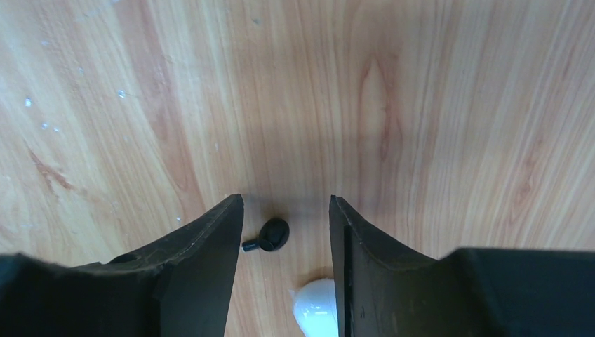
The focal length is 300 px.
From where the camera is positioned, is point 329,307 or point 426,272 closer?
point 426,272

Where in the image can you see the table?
(435, 105)

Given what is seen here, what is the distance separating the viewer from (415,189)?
15.6 cm

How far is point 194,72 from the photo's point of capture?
12.3 centimetres

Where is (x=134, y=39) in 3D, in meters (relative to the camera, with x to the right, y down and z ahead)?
(-0.062, -0.049, 0.116)

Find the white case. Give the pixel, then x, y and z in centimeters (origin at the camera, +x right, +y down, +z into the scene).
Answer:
(316, 317), at (1.3, 8.7, 17.3)

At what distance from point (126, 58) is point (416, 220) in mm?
161

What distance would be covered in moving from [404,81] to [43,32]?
0.473ft

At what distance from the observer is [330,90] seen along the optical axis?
0.421ft

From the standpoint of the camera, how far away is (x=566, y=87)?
130 millimetres

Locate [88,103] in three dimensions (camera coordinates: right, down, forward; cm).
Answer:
(-8.8, -2.7, 12.8)

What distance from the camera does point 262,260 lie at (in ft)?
0.587

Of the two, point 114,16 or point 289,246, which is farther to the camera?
point 289,246

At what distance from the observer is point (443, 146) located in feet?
0.471

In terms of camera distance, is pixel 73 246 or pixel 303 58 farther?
pixel 73 246

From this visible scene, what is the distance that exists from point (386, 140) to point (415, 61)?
3.6 cm

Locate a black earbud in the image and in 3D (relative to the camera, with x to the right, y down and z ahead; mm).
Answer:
[269, 236], at (-13, 37, 160)

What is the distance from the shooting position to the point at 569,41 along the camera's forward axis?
0.396 feet

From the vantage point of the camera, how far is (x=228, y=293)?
11.9cm

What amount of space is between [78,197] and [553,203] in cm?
25.3
